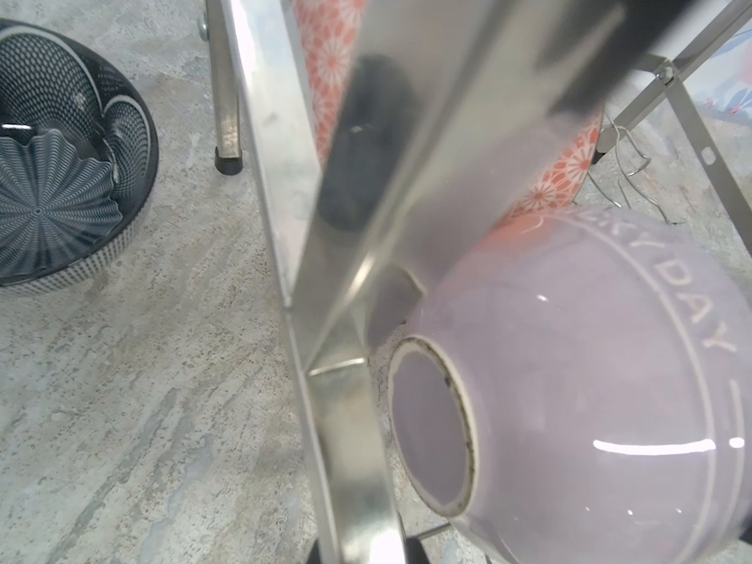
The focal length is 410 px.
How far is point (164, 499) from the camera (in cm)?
18.4
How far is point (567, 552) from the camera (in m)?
0.108
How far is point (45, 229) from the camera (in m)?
0.193
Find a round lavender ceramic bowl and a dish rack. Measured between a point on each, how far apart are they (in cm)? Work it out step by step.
Round lavender ceramic bowl: at (583, 390), depth ≈ 10.1 cm
Dish rack: at (583, 15), depth ≈ 3.4 cm
Difference across the image ≈ 5.2 cm
Depth difference = 10.1 - 3.4 = 6.7 cm
Distance = sqrt(difference across the image^2 + depth difference^2) = sqrt(5.2^2 + 6.7^2) = 8.5 cm
